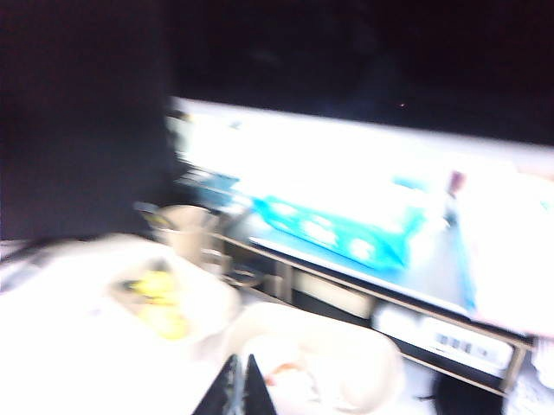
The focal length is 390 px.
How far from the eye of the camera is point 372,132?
0.42m

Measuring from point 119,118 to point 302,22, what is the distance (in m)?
0.28

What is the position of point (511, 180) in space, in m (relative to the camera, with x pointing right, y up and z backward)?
(0.271, 0.031, -0.468)

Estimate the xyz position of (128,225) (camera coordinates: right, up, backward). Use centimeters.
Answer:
(-24.2, -3.0, -62.3)

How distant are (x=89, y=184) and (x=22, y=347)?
0.23 m

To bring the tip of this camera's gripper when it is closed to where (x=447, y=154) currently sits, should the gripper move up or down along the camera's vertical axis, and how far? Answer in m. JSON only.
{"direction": "up", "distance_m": 0.088}

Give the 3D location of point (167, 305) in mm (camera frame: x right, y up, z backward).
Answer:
(-151, -131, -519)

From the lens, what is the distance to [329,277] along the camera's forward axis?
1.430 ft

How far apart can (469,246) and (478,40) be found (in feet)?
0.65

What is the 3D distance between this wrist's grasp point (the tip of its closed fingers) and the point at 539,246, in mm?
347

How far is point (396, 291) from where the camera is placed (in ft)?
1.33

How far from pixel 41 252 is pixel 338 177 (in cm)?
51.2

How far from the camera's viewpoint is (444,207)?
1.689 ft

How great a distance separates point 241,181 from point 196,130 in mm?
160

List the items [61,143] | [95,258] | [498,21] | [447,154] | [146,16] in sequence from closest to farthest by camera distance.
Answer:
1. [498,21]
2. [447,154]
3. [146,16]
4. [61,143]
5. [95,258]

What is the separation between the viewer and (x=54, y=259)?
25.41 inches

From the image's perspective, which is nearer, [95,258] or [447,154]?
[447,154]

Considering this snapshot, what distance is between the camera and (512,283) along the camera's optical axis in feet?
1.11

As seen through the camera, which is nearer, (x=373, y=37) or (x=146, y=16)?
(x=373, y=37)

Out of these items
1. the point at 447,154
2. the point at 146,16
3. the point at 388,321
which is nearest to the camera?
the point at 447,154

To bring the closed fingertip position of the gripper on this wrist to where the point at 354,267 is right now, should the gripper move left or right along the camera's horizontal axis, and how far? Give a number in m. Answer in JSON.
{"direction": "right", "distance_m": 0.088}

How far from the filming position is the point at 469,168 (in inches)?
20.60

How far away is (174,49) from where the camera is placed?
534mm

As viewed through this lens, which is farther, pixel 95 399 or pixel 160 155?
pixel 160 155

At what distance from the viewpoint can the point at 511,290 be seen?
335 millimetres

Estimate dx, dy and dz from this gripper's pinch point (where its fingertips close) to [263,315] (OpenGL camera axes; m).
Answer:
(-0.013, -0.094, -0.379)

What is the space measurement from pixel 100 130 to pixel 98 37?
0.12m
